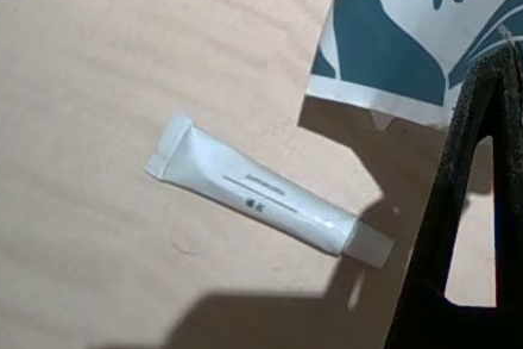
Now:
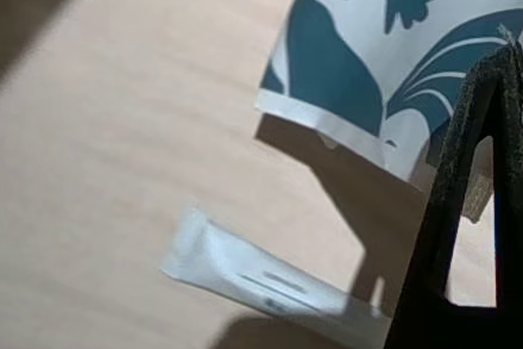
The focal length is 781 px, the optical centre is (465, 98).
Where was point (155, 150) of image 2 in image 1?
[143, 57]
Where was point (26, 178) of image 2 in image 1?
[18, 77]
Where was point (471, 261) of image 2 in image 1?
hidden
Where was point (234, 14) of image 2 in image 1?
out of view
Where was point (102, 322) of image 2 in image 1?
[89, 215]
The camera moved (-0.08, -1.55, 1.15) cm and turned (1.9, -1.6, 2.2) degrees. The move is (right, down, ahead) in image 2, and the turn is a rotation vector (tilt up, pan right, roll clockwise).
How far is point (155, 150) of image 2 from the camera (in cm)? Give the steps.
Same point in image 1: (143, 57)
Lens distortion: small
Without the rotation = (143, 57) rotated by (-1.9, 1.6, -2.2) degrees = (168, 95)
Disparity in y = 95 - 150 = -55 px
Pixels from centre = 95 - 98 = -3 px
Depth = (focal length * move down - pixels from centre * move ahead) / disparity = (781 * (-1.55) - (-3) * 1.15) / (-55) = (-1210.55 - (-3.45)) / (-55) = -1207.1 / (-55) = 21.9 cm
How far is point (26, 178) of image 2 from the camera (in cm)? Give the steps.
Same point in image 1: (18, 77)
Lens distortion: too large to triangulate
Depth ≈ 21.0 cm
